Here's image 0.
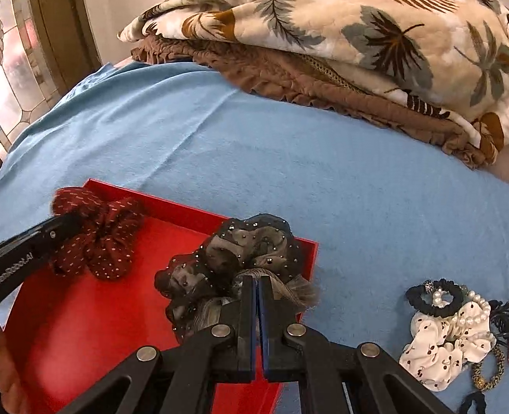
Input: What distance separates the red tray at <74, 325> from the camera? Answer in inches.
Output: 5.8 inches
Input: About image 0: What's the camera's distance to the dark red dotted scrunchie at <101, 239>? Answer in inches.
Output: 6.9 inches
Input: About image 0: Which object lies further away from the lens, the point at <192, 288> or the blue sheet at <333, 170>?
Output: the blue sheet at <333, 170>
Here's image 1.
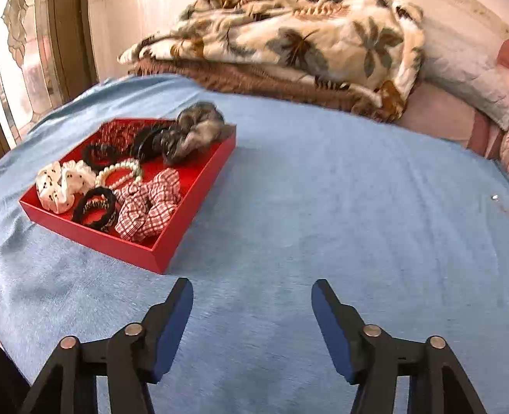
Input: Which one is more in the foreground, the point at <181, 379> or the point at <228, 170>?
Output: the point at <181, 379>
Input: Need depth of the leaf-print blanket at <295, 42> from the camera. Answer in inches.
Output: 17.4 inches
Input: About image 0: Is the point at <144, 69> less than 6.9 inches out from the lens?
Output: nope
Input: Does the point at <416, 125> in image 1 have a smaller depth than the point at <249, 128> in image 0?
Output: nope
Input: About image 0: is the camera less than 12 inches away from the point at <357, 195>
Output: yep
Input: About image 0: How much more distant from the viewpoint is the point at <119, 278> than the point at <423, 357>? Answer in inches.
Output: 2.3 inches
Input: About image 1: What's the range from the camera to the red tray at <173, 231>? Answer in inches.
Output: 7.9 inches
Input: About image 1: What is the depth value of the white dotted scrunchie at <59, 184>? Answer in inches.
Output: 9.2 inches
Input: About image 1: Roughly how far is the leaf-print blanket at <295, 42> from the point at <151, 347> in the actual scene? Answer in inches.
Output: 22.9 inches
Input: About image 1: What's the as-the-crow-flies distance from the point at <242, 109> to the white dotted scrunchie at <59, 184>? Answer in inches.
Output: 15.0 inches
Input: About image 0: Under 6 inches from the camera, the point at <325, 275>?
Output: nope
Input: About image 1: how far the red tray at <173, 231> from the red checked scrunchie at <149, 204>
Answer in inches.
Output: 1.9 inches
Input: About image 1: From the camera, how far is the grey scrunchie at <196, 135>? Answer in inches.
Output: 10.4 inches
